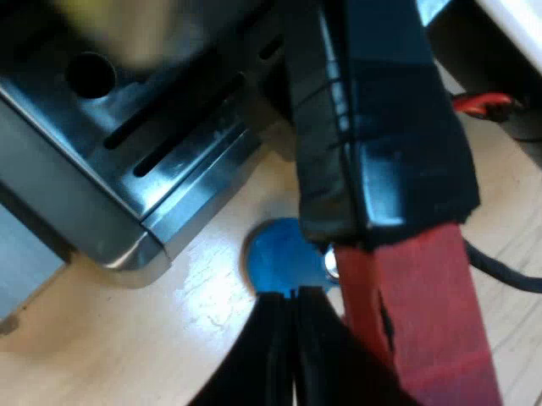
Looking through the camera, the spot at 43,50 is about 200 millimetres away.
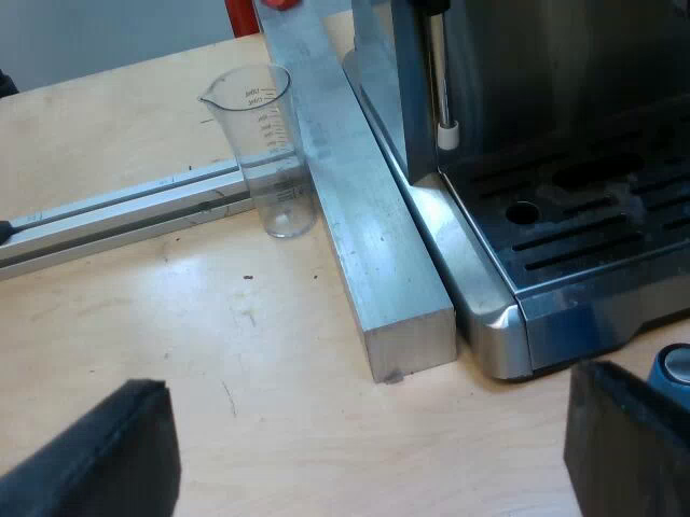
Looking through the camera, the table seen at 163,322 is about 439 millimetres away.
